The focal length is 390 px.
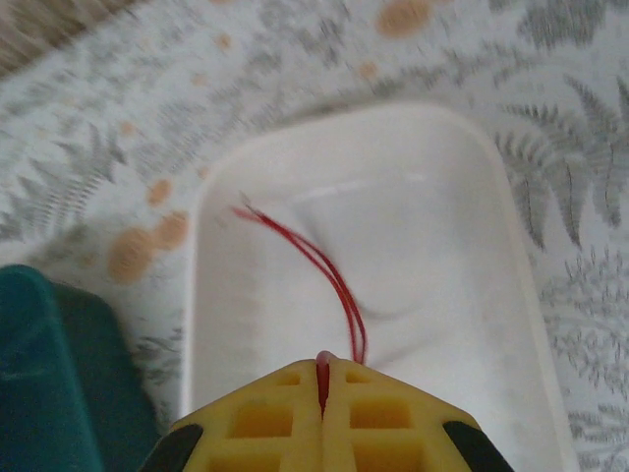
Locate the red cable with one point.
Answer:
(329, 275)

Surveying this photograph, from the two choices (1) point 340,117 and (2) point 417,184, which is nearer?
(1) point 340,117

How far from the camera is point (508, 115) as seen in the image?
0.802 ft

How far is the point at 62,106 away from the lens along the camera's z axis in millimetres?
380

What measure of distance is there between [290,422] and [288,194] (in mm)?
209

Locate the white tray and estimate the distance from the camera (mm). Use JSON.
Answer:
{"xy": [442, 256], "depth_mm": 232}

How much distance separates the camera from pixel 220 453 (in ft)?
0.188

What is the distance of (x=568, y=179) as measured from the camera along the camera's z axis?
0.223 meters

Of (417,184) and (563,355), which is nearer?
(563,355)

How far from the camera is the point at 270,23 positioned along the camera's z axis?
329 mm

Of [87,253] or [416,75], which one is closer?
[416,75]

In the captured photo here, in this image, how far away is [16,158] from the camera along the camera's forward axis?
377mm

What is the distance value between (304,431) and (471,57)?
27.7 centimetres

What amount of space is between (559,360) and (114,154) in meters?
0.365

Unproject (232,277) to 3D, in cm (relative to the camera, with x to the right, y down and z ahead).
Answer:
(-5.6, 2.8, 25.3)

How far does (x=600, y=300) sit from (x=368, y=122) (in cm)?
15.6

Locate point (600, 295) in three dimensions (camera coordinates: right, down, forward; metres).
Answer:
(0.151, 0.032, 0.202)

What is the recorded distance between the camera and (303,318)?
24.2cm

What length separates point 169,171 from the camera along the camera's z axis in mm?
314
